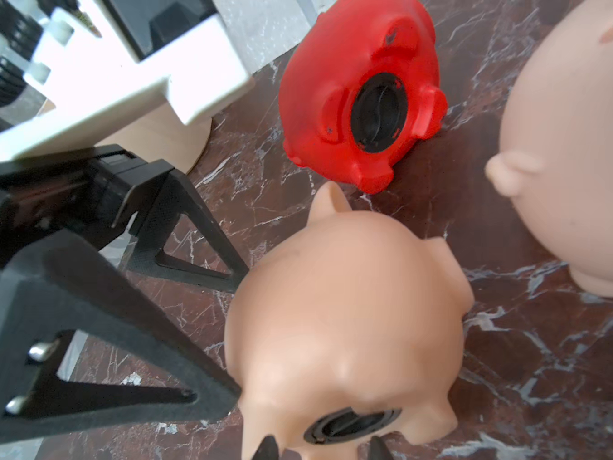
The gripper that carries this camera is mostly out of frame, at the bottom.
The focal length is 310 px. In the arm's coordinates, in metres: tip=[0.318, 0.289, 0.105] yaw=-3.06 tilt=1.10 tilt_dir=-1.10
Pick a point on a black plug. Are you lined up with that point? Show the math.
Black plug: at (353, 422)
Going straight down, the gripper lands at: (429, 453)
Offset right in the image ≈ -0.005 m
Offset up in the image ≈ 0.009 m
Image right, in the arm's axes = (cos(yaw), sin(yaw)) = (cos(-3.06), sin(-3.06)) = (-0.997, -0.082)
Image up, in the arm's axes = (-sin(yaw), cos(yaw)) = (0.082, -0.997)
Move = offset right × image right + offset up × image up = -0.005 × (-0.997, -0.082) + 0.009 × (0.082, -0.997) = (0.006, -0.009) m
New position = tip + move = (0.318, 0.289) + (0.006, -0.009) = (0.324, 0.280) m
Distance to move = √(0.006² + (-0.009)²) = 0.011 m
Lined up (within 0.02 m)? 0.011 < 0.02, so yes
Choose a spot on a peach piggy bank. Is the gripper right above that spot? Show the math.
Peach piggy bank: at (346, 306)
Going straight down, the gripper lands at: (429, 453)
Offset right in the image ≈ 0.010 m, ignoring height (the point only appears left of the landing spot because of the viewpoint)
Offset up in the image ≈ 0.042 m
Image right, in the arm's axes = (cos(yaw), sin(yaw)) = (cos(-3.06), sin(-3.06)) = (-0.997, -0.082)
Image up, in the arm's axes = (-sin(yaw), cos(yaw)) = (0.082, -0.997)
Move = offset right × image right + offset up × image up = 0.010 × (-0.997, -0.082) + 0.042 × (0.082, -0.997) = (-0.007, -0.043) m
New position = tip + move = (0.318, 0.289) + (-0.007, -0.043) = (0.311, 0.246) m
Distance to move = √((-0.007)² + (-0.043)²) = 0.044 m
Lined up (within 0.02 m)? 0.044 ≥ 0.02, so no
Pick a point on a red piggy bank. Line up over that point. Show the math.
Red piggy bank: at (364, 94)
Going straight down, the gripper lands at: (429, 453)
Offset right in the image ≈ 0.018 m, ignoring height (the point only appears left of the landing spot because of the viewpoint)
Offset up in the image ≈ 0.180 m
Image right, in the arm's axes = (cos(yaw), sin(yaw)) = (cos(-3.06), sin(-3.06)) = (-0.997, -0.082)
Image up, in the arm's axes = (-sin(yaw), cos(yaw)) = (0.082, -0.997)
Move = offset right × image right + offset up × image up = 0.018 × (-0.997, -0.082) + 0.180 × (0.082, -0.997) = (-0.003, -0.181) m
New position = tip + move = (0.318, 0.289) + (-0.003, -0.181) = (0.315, 0.108) m
Distance to move = √((-0.003)² + (-0.181)²) = 0.181 m
Already lined up (within 0.02 m)? 0.181 ≥ 0.02, so no
